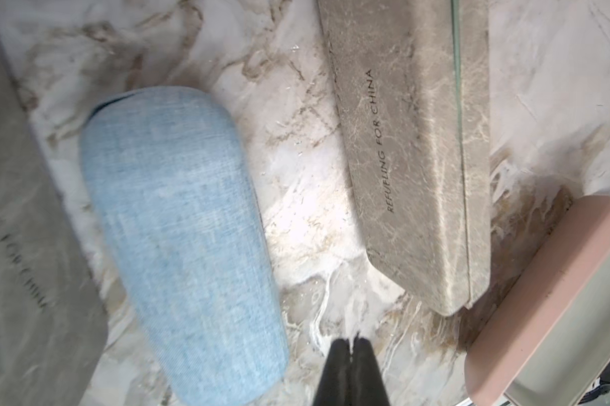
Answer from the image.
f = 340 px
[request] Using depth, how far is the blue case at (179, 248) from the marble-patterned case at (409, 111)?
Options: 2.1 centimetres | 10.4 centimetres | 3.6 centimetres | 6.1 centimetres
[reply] 10.4 centimetres
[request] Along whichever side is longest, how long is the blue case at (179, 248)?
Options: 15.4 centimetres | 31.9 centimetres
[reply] 15.4 centimetres
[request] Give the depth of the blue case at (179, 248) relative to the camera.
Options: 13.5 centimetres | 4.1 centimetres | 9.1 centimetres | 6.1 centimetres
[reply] 13.5 centimetres
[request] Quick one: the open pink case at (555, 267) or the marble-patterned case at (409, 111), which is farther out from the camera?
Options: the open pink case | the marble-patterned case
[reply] the open pink case
